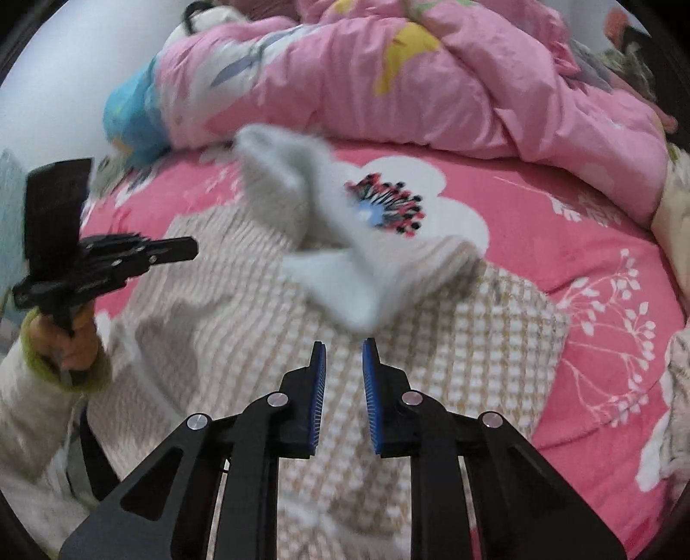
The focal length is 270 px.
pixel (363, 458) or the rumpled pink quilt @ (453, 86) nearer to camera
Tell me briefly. pixel (363, 458)
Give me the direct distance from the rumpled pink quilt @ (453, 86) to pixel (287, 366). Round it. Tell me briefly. About 34 cm, straight-line.
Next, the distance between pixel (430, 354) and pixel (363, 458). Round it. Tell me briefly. 8 cm
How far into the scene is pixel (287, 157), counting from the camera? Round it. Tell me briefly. It's roughly 19 cm from the lens.
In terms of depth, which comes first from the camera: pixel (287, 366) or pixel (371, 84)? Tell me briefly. The nearer one is pixel (287, 366).
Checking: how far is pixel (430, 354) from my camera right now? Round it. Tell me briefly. Depth: 17 cm.
